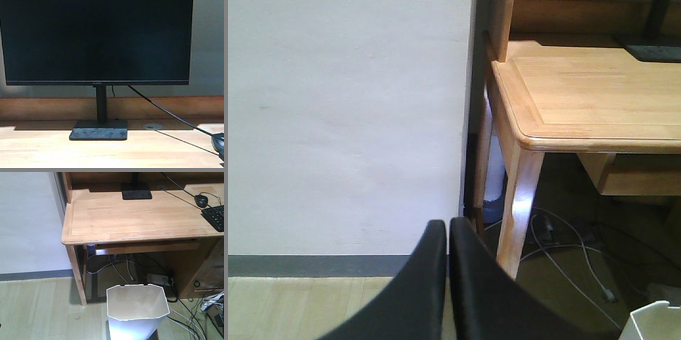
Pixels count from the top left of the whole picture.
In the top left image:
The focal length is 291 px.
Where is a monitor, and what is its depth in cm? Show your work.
Location: (93, 36)
Opposite edges: (4, 64), (190, 64)
Apparent size = 190 - 4 = 186 px
True size: about 53.9 cm
Distance from the camera = focal length * true size / apparent size = 291 * 53.9 / 186 = 84.3 cm
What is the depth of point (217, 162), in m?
0.717
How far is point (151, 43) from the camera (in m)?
0.847
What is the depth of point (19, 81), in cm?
86.3
